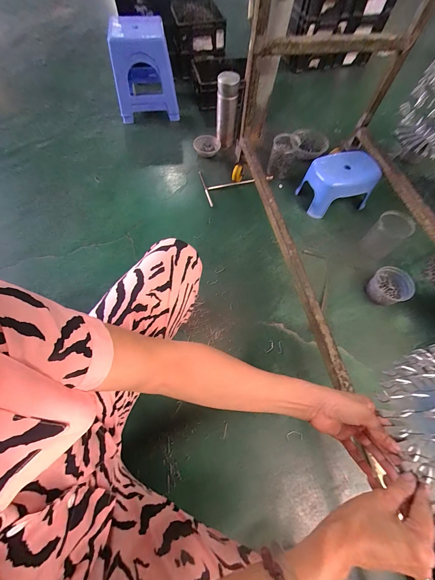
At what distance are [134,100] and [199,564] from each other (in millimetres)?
1539

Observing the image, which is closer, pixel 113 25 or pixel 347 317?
pixel 347 317

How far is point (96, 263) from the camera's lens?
823 mm

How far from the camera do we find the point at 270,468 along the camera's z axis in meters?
0.585

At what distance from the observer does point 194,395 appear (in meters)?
0.334

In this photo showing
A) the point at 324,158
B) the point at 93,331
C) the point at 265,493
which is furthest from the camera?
the point at 324,158

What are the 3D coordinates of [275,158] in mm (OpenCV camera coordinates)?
(231, -525, 971)

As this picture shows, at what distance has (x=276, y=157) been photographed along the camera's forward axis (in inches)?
38.07

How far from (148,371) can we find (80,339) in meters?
0.091

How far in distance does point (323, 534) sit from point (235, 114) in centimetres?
127.4

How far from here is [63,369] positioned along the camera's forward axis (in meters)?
0.197

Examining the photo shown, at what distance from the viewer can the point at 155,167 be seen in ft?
3.376

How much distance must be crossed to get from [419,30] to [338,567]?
4.065 feet

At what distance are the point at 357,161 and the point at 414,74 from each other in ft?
1.022

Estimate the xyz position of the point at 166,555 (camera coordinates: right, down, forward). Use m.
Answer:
(-0.070, 0.362, 0.331)

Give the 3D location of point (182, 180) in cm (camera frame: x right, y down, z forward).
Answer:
(-14.6, -45.6, 101.3)

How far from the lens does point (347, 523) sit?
0.253 m

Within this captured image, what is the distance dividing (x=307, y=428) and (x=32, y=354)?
64.5cm

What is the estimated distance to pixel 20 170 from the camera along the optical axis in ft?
3.181

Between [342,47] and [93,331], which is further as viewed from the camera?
[342,47]

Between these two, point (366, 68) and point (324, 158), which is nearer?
point (324, 158)

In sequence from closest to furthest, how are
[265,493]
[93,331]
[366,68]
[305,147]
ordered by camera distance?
[93,331] < [265,493] < [305,147] < [366,68]

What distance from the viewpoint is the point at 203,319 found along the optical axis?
74.2cm
